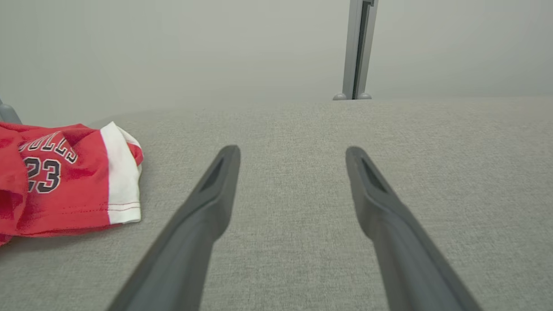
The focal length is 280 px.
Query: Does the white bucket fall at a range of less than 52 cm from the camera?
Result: not visible
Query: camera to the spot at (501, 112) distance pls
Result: ~37.6 cm
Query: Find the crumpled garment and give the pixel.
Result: (68, 185)
